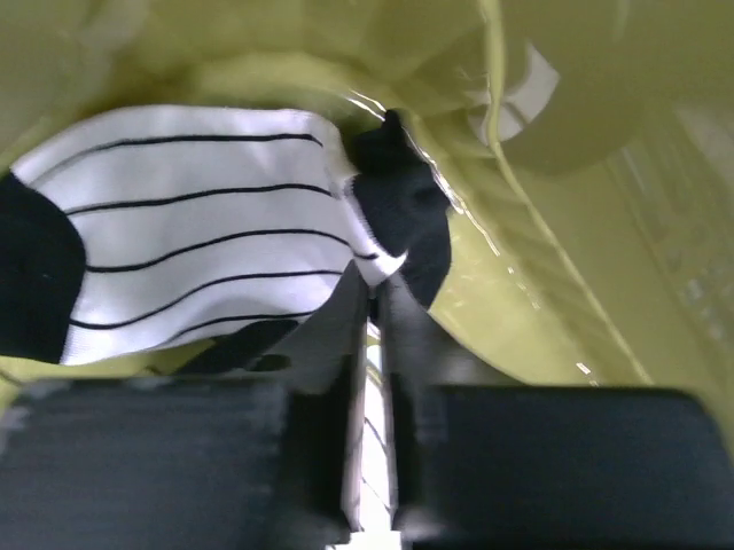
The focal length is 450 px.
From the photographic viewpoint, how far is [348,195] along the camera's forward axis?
0.115m

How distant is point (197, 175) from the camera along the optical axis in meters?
0.124

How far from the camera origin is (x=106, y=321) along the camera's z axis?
0.417 feet

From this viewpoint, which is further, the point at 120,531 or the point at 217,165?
the point at 217,165

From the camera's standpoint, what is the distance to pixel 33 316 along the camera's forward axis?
0.119 meters

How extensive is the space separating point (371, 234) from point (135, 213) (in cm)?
6.5

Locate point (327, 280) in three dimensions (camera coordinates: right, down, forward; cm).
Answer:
(-1.4, -0.4, 13.8)

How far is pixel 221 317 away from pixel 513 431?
0.121m

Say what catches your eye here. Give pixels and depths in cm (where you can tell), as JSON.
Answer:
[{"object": "basket wall", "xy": [596, 287]}, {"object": "sock", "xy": [207, 218], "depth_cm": 12.8}]

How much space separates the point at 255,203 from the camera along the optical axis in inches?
5.12

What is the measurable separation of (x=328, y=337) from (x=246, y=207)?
0.220 ft

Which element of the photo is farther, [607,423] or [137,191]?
[137,191]

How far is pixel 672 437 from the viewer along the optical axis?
0.033m

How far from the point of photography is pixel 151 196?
12.1 cm

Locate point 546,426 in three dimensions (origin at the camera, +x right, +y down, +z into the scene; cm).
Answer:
(1.3, 1.0, 3.3)

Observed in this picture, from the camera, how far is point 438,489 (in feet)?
0.103

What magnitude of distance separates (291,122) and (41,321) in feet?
0.284
